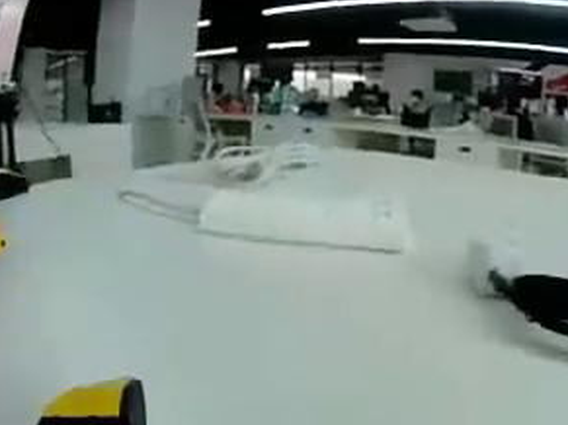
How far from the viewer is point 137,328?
0.250 m

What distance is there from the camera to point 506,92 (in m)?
4.469

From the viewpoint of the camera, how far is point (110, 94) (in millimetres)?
4460

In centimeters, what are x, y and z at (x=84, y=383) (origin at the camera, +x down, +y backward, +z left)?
(9.0, -19.1, 11.2)

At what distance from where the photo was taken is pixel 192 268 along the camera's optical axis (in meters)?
0.343

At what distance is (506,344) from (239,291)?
190mm

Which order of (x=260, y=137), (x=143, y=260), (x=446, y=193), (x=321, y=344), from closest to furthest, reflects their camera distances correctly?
1. (x=321, y=344)
2. (x=143, y=260)
3. (x=446, y=193)
4. (x=260, y=137)

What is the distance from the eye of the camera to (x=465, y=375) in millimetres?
197

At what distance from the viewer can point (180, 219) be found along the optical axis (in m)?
0.478

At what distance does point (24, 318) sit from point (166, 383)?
0.438 ft

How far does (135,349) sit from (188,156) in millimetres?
3638

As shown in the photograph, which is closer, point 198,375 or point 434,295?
point 198,375

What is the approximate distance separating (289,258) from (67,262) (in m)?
0.212

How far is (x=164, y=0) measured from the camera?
434.4cm

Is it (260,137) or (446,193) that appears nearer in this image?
(446,193)

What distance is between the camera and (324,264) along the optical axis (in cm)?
35.2

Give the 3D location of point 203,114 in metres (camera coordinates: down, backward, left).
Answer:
(-0.841, -3.476, 0.714)

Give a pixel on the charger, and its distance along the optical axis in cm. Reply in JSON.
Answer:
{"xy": [492, 270], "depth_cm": 26.4}
